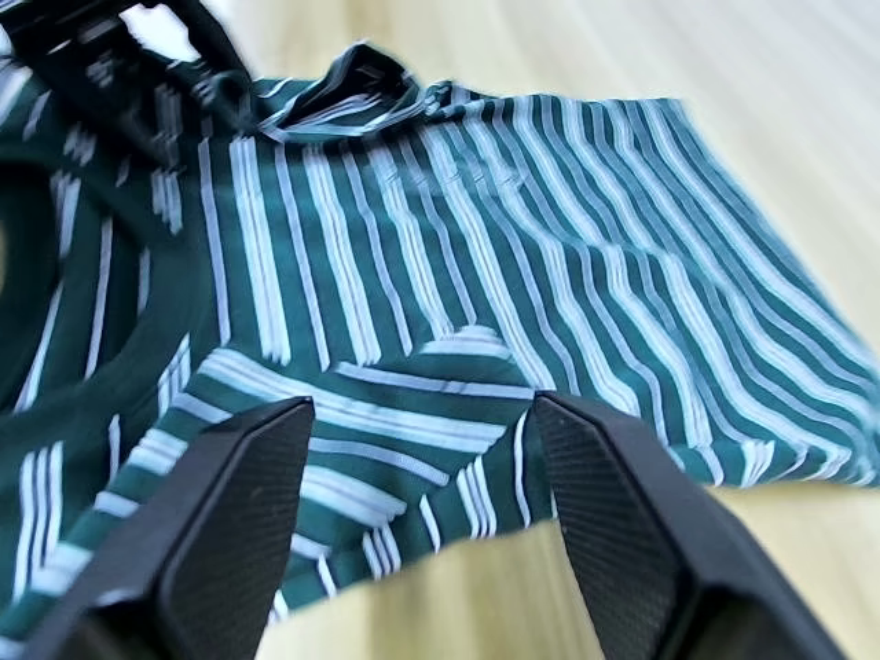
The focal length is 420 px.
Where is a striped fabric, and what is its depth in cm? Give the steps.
Position in the image: (414, 257)
Edge pixels: (30, 358), (838, 317)
Span in pixels = √((838 − 30)² + (358 − 317)²) = 809 px
Physical span ≈ 37.2 cm
Distance from the camera = focal length × physical span / span in pixels = 420 × 37.2 / 809 = 19.3 cm
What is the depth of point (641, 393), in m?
0.18
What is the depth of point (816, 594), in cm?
15.9
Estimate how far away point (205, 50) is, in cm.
22.2
